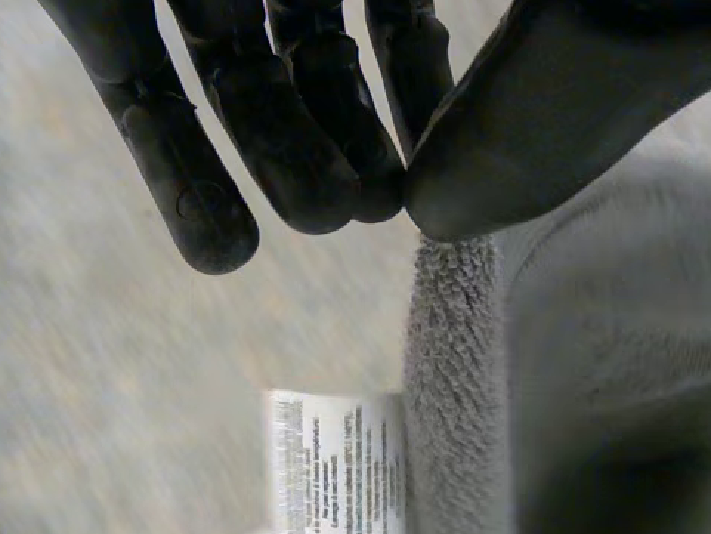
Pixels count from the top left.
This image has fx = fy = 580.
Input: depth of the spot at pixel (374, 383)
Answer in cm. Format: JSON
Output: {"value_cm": 55.0}
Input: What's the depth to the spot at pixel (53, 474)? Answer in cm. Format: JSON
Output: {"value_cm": 50.5}
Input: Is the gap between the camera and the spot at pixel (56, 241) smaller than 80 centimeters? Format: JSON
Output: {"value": true}
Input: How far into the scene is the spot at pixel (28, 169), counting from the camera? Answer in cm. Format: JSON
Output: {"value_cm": 50.0}
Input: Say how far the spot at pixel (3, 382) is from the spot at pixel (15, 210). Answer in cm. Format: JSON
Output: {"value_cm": 14.4}
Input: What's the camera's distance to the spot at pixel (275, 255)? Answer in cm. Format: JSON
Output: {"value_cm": 53.5}
